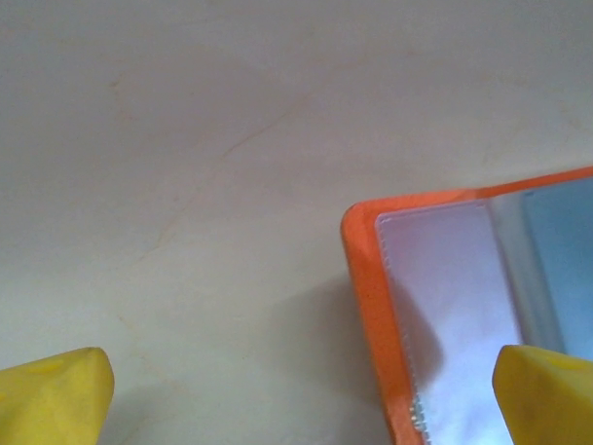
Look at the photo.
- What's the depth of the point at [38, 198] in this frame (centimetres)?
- 12.3 cm
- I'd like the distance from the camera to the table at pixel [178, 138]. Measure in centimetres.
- 13.0 cm
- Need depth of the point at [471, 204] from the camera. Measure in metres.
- 0.133 m
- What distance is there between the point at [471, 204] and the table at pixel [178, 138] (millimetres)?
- 104 mm
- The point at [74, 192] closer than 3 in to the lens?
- no
